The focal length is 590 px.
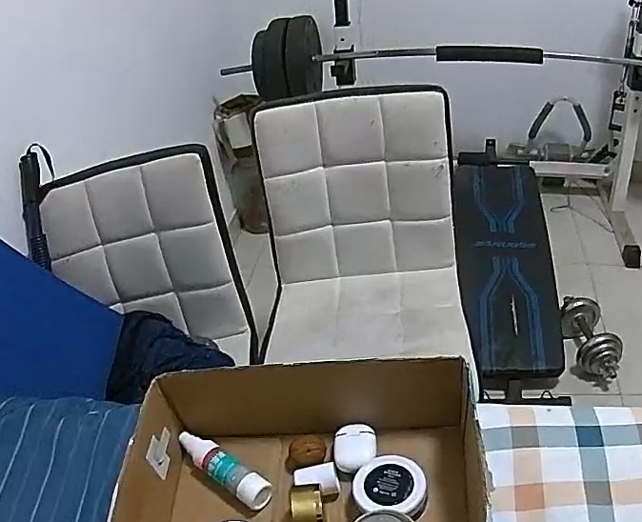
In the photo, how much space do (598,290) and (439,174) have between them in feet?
2.950

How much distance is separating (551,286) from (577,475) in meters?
1.121

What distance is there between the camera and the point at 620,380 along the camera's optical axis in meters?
1.436

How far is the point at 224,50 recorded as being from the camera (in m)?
2.132

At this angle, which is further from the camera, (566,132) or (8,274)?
(566,132)

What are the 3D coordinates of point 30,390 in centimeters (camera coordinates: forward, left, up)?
(90.6, 50.7, -18.7)

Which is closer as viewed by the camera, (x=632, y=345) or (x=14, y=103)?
(x=14, y=103)

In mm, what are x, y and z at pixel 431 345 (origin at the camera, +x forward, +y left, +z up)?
(1101, -210, -160)

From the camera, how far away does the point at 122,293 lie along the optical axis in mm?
1173

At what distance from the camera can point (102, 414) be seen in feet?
2.277

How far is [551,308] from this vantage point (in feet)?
4.961

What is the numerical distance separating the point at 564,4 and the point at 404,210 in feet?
4.111

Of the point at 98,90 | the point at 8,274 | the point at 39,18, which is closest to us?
the point at 8,274

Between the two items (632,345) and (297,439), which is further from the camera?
(632,345)

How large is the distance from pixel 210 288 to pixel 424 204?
1.505 feet

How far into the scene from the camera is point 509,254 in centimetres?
166.2

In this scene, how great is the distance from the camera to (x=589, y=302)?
5.039ft

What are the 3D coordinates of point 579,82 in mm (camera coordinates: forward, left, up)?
(1954, -898, 706)

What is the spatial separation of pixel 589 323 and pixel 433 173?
0.728m

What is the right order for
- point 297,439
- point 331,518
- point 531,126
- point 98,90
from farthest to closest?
1. point 531,126
2. point 98,90
3. point 297,439
4. point 331,518

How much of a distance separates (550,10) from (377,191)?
4.065 feet

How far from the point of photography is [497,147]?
2.168 metres

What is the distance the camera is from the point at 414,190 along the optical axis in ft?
3.883
